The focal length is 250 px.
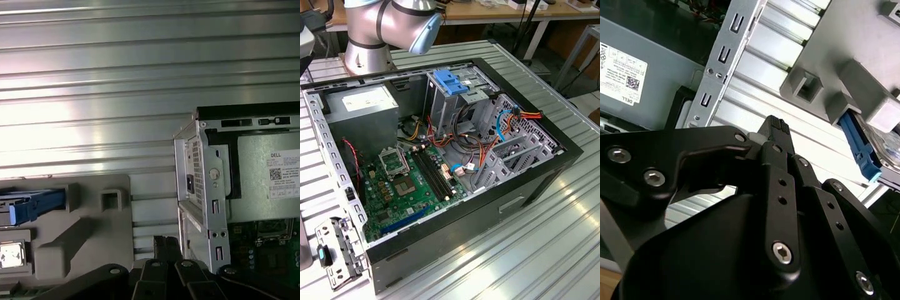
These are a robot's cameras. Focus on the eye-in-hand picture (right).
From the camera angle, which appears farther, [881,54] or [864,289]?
[881,54]

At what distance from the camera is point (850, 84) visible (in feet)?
0.965

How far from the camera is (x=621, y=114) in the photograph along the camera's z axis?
0.724 ft

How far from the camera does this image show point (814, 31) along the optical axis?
1.009 feet

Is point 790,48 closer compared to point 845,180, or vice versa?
point 790,48

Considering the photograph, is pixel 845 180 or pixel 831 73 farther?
pixel 845 180

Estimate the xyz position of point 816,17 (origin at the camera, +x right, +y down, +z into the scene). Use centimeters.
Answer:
(8.3, -16.5, 30.2)

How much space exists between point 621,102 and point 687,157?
0.158m

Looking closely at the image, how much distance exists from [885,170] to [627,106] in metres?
0.244

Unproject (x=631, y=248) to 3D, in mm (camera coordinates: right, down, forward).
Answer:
(-30, 25, 64)

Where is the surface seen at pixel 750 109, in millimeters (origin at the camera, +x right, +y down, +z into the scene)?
(1, -62, 381)

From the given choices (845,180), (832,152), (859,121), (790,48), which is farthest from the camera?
(845,180)

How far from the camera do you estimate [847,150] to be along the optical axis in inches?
16.01

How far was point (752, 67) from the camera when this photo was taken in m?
0.344

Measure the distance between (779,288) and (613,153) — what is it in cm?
6.0

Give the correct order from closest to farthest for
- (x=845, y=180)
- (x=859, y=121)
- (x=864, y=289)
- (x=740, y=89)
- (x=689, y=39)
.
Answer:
(x=864, y=289) < (x=689, y=39) < (x=859, y=121) < (x=740, y=89) < (x=845, y=180)

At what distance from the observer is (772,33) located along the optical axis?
317 mm

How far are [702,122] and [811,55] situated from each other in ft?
0.657

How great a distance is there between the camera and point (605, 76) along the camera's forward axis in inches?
7.98

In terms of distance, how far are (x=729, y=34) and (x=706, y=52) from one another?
6.2 cm

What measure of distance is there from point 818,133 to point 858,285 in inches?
13.62

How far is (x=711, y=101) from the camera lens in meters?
0.191

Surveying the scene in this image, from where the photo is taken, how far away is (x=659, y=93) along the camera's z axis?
20.7 cm
